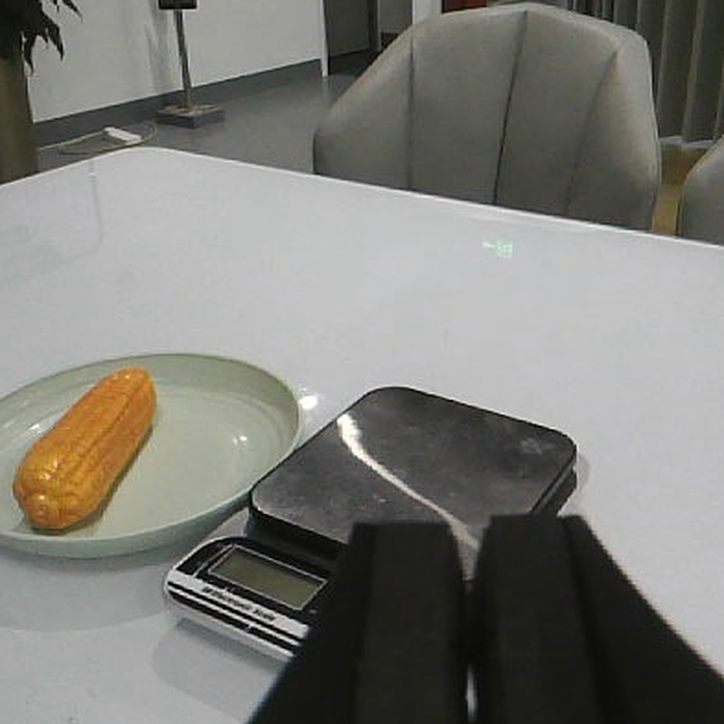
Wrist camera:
open gripper how much for the corn located at (x=67, y=478)? Roughly is fine.
Answer:
Approximately 46 mm
Let me know the depth of the plate located at (x=225, y=419). Roughly is fine.
Answer:
Approximately 578 mm
